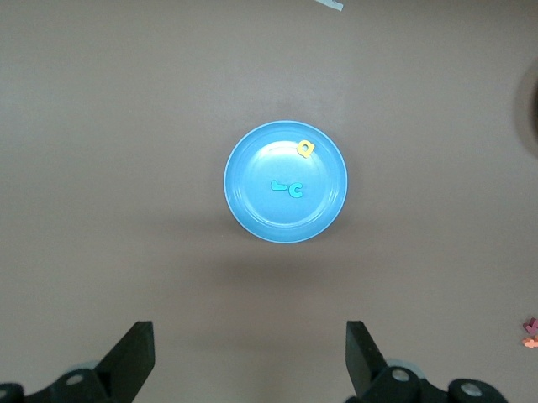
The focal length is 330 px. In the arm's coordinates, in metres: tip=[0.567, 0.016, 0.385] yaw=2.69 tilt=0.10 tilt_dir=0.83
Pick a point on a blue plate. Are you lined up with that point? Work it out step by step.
Blue plate: pixel (284, 174)
Going straight down, the gripper lands at: (271, 200)
Error right in the picture ≈ 0.022 m
Error up in the picture ≈ 0.044 m
Picture right, in the arm's axes = (cos(yaw), sin(yaw)) = (cos(2.69), sin(2.69)) = (-0.900, 0.436)
Picture up, in the arm's axes = (-sin(yaw), cos(yaw)) = (-0.436, -0.900)
Move = error right · picture right + error up · picture up = 0.022 · (-0.900, 0.436) + 0.044 · (-0.436, -0.900) = (-0.039, -0.030) m
Goal = tip + move = (0.567, 0.016) + (-0.039, -0.030) = (0.528, -0.014) m
Distance to move = √((-0.039)² + (-0.030)²) = 0.049 m
Lined up (within 0.02 m)? 0.049 ≥ 0.02, so no
